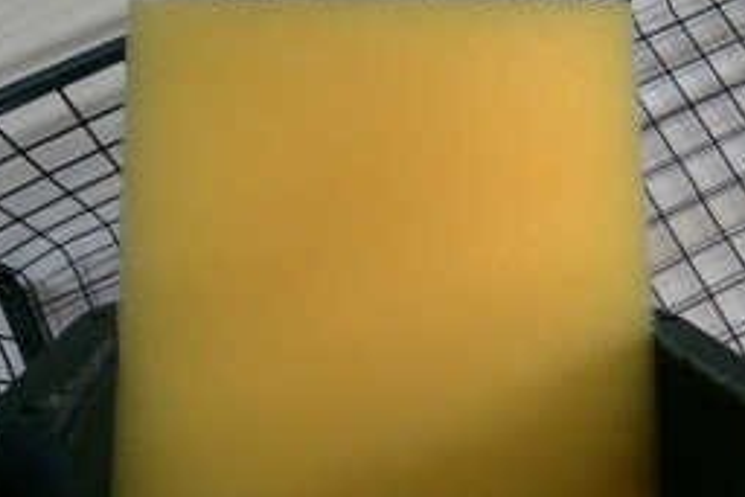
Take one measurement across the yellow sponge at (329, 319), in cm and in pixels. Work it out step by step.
True size ~ 6.5 cm
Endpoints: (123, 319), (647, 319)
Size in pixels = 647 - 123 = 524 px
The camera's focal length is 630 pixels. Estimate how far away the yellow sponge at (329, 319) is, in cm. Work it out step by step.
Distance from the camera = focal length * true size / size in pixels = 630 * 6.5 / 524 = 7.8 cm
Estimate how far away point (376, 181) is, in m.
0.077
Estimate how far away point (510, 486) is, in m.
0.076
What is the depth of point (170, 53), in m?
0.078
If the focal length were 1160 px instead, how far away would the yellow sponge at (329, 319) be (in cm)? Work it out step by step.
Distance from the camera = focal length * true size / size in pixels = 1160 * 6.5 / 524 = 14.4 cm
